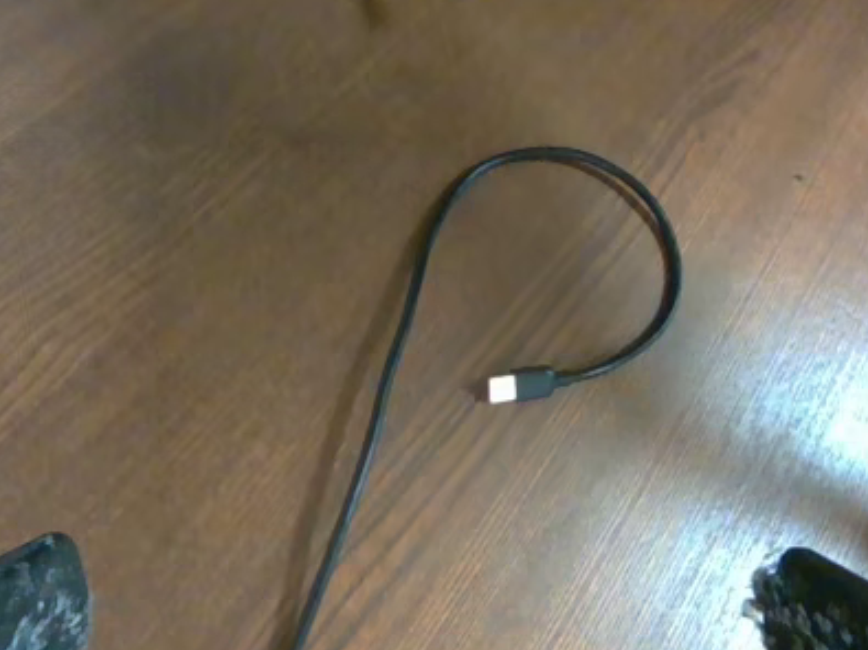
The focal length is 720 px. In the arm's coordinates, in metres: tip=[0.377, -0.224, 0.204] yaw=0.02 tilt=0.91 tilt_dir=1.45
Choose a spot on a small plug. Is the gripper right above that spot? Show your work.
Small plug: at (530, 383)
Where the gripper would land: (340, 634)
Offset right in the picture ~ 0.083 m
Offset up in the picture ~ 0.112 m
Picture right, in the arm's axes = (cos(yaw), sin(yaw)) = (cos(0.02), sin(0.02)) = (1.000, 0.020)
Picture up, in the arm's axes = (-sin(yaw), cos(yaw)) = (-0.020, 1.000)
Move = offset right * picture right + offset up * picture up = 0.083 * (1.000, 0.020) + 0.112 * (-0.020, 1.000) = (0.081, 0.114) m
Target = tip + move = (0.377, -0.224) + (0.081, 0.114) = (0.458, -0.110) m
Length of the move = sqrt(0.081**2 + 0.114**2) = 0.140 m
Lined up (within 0.02 m)? 0.140 >= 0.02, so no
